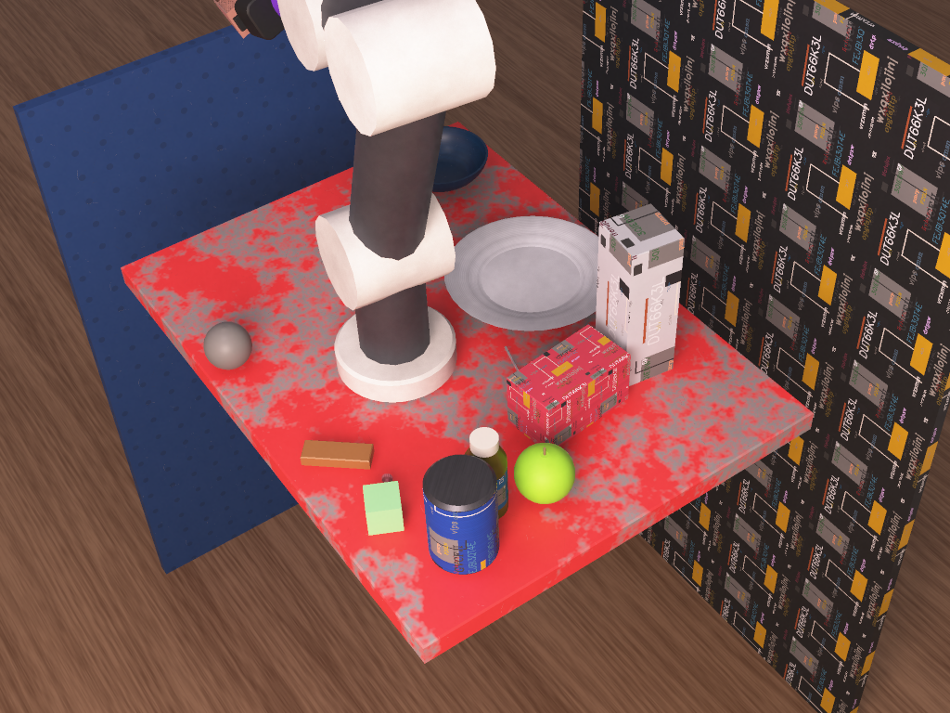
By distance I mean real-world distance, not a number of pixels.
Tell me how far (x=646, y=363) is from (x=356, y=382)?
1.092 feet

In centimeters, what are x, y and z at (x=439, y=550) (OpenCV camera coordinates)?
(-3.6, 19.6, 139.8)

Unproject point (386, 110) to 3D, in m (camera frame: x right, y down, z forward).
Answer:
(-0.077, -0.213, 1.196)

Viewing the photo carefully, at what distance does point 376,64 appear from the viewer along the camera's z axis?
117.5 centimetres

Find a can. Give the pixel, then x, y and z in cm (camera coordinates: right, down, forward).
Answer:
[461,513], at (-1.3, 15.3, 134.4)

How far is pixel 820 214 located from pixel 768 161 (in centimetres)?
10.3

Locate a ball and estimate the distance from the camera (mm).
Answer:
(227, 345), 1602 mm

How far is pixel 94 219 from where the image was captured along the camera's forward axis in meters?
2.03

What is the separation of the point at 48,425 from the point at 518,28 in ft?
5.89

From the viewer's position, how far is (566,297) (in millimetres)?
1705

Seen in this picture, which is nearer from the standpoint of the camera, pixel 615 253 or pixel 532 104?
pixel 615 253

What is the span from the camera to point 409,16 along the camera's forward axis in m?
1.19

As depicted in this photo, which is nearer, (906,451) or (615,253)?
(615,253)

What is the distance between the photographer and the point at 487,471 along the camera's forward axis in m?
1.37

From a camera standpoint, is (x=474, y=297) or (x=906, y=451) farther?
(x=906, y=451)

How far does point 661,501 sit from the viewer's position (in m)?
1.48

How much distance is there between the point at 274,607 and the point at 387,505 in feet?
3.82

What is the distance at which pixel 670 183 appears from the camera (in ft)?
6.64

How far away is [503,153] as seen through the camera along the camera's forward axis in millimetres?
3485
